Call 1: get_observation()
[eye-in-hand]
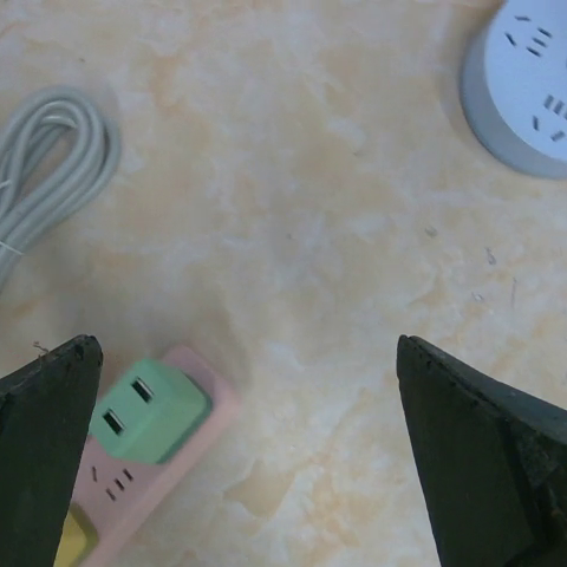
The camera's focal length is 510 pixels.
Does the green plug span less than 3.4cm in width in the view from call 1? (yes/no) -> No.
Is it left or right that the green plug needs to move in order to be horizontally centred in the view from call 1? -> Right.
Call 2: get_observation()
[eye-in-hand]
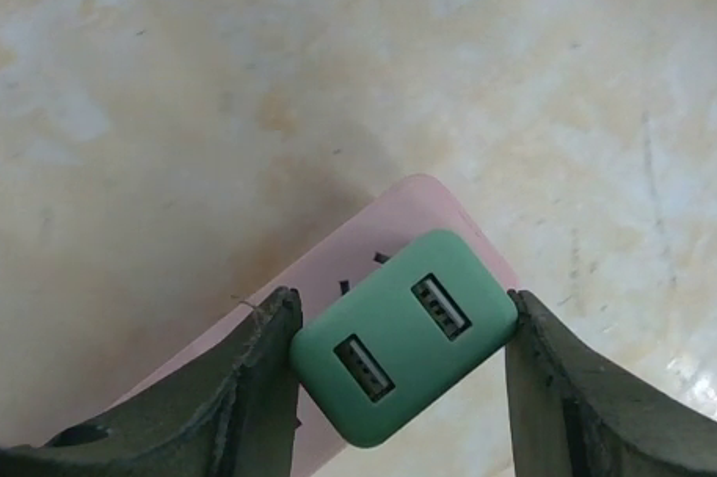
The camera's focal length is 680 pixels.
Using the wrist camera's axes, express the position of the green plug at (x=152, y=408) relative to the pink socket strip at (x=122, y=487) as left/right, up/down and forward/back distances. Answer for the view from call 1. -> 2.3cm right, 4.9cm up, 4.1cm back.
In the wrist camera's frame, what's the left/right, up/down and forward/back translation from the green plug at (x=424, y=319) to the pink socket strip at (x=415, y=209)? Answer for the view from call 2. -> 0.1cm left, 2.1cm up, 4.8cm forward.
